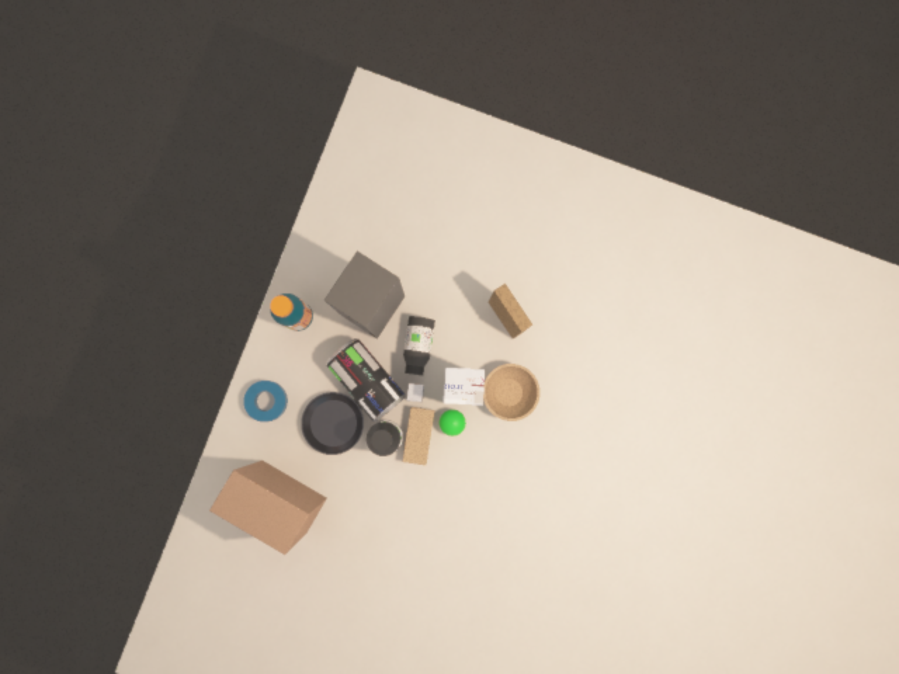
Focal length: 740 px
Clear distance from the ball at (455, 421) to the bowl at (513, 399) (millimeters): 40
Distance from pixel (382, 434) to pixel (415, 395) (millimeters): 83
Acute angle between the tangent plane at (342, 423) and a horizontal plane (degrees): 0
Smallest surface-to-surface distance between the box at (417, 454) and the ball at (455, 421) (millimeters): 10
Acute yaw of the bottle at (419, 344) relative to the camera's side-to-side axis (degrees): 82
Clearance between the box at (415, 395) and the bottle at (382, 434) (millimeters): 41
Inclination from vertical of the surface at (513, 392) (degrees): 89
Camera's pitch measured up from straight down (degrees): 5
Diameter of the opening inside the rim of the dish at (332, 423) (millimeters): 96
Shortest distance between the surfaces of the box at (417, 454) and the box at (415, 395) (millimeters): 9
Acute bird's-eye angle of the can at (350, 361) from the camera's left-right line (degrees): 50
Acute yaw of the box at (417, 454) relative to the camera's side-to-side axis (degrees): 81
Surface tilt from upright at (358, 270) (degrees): 90
